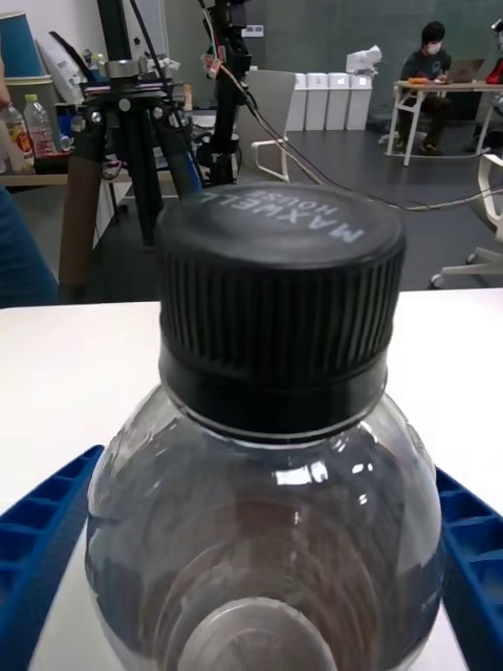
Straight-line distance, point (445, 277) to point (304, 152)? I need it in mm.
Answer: approx 3484 mm
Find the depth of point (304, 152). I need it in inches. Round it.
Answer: Maybe 198 in.
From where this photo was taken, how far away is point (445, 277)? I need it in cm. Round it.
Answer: Close to 217 cm.
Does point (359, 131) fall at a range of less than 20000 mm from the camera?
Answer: yes
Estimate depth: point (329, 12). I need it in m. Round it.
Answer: 5.45 m, roughly.
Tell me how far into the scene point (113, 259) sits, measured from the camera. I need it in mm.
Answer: Around 2561 mm.
